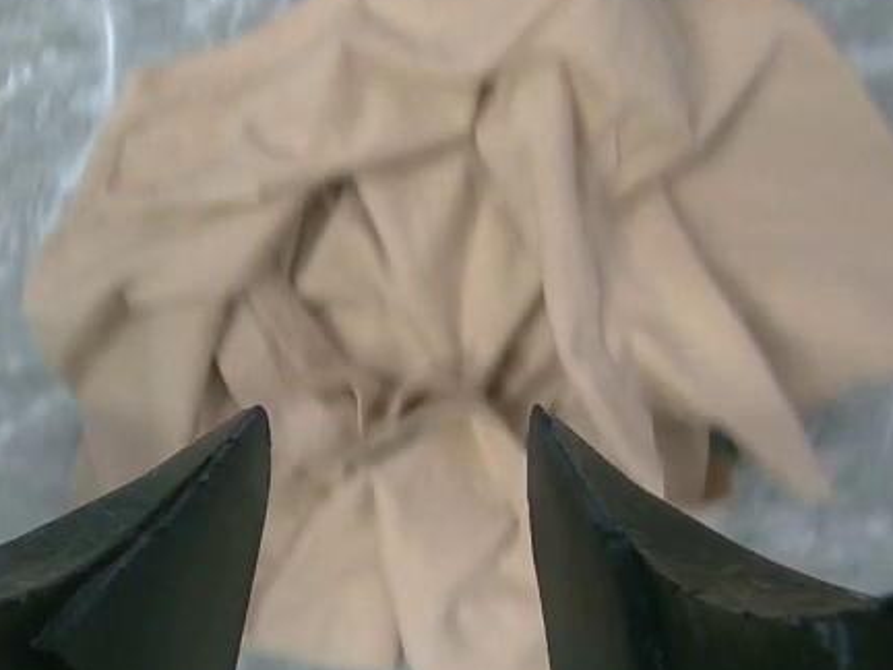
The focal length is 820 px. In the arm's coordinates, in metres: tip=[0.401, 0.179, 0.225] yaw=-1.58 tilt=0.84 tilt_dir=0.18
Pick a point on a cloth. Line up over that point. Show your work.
Cloth: at (546, 158)
Where the gripper would land: (516, 347)
Error right in the image ≈ 0.012 m
Error up in the image ≈ 0.080 m
Image right, in the arm's axes = (cos(yaw), sin(yaw)) = (cos(-1.58), sin(-1.58)) = (-0.009, -1.000)
Image up, in the arm's axes = (-sin(yaw), cos(yaw)) = (1.000, -0.009)
Move = error right × image right + error up × image up = 0.012 × (-0.009, -1.000) + 0.080 × (1.000, -0.009) = (0.080, -0.013) m
New position = tip + move = (0.401, 0.179) + (0.080, -0.013) = (0.481, 0.166) m
Length of the move = √(0.080² + (-0.013)²) = 0.081 m
Already lined up (within 0.02 m)? 0.081 ≥ 0.02, so no
